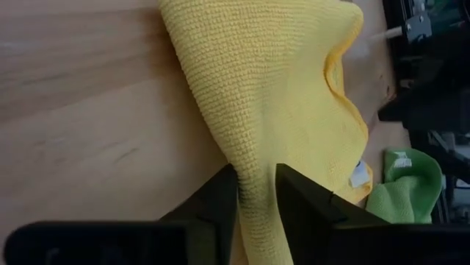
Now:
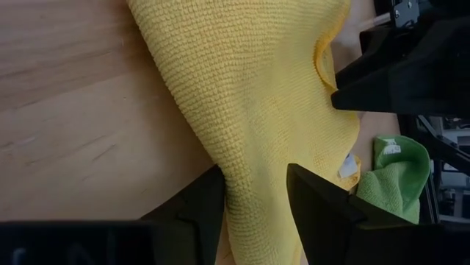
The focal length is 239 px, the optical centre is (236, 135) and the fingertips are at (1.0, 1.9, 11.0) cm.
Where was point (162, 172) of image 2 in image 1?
[178, 175]
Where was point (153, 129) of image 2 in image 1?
[171, 134]
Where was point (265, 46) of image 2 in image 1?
[284, 57]
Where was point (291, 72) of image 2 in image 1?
[305, 83]
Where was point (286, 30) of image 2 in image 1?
[304, 43]
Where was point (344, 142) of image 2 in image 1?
[354, 151]
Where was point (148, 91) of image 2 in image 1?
[170, 97]
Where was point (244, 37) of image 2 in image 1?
[266, 48]
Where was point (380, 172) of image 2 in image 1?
[390, 185]
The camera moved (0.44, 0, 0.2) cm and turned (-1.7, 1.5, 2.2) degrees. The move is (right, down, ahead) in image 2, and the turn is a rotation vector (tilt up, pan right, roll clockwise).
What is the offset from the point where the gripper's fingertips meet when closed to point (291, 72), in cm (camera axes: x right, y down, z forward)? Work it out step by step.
Same point in image 1: (305, 83)
Lens distortion: small
With the camera's turn undone = (305, 83) rotated by (1.7, -1.5, -2.2) degrees = (297, 73)
Shift in x = 297 - 291 = 6 px, too small to triangulate
Depth ~ 14.3 cm
Right of the camera = (x - centre x) * depth / focal length = (291 - 236) * 14.3 / 239 = 3.3 cm
Down from the camera = (y - centre y) * depth / focal length = (72 - 135) * 14.3 / 239 = -3.8 cm
From the fingertips = (right, down, depth) - fingertips = (3.3, -3.8, 14.3) - (1.0, 1.9, 11.0) = (2.3, -5.7, 3.3) cm
If I closed now, would that point be between the fingertips? no
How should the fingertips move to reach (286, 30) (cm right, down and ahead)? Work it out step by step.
Same point in image 1: (304, 43)
Lens distortion: small
With the camera's turn undone = (304, 43) rotated by (1.7, -1.5, -2.2) degrees = (294, 33)
Shift in x = 294 - 286 = 8 px, too small to triangulate
Depth ~ 12.4 cm
Right of the camera = (x - centre x) * depth / focal length = (286 - 236) * 12.4 / 239 = 2.6 cm
Down from the camera = (y - centre y) * depth / focal length = (30 - 135) * 12.4 / 239 = -5.4 cm
From the fingertips = (right, down, depth) - fingertips = (2.6, -5.4, 12.4) - (1.0, 1.9, 11.0) = (1.6, -7.3, 1.4) cm
If I closed now, would that point be between the fingertips? no
